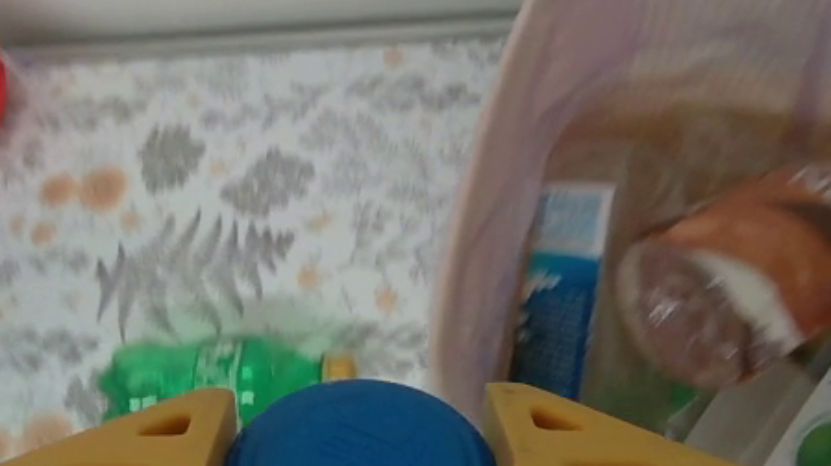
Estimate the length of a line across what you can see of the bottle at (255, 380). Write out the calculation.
True size ~ 16.4 cm
Opposite edges: (101, 388), (356, 375)
Apparent size = sqrt((356 - 101)**2 + (388 - 375)**2) = 255 px
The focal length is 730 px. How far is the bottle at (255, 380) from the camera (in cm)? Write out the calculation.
Depth = focal length * true size / apparent size = 730 * 16.4 / 255 = 46.9 cm
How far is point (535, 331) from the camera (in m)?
0.292
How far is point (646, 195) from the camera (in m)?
0.297
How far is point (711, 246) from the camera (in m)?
0.239
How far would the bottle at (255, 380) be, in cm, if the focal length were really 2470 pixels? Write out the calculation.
Depth = focal length * true size / apparent size = 2470 * 16.4 / 255 = 158.9 cm
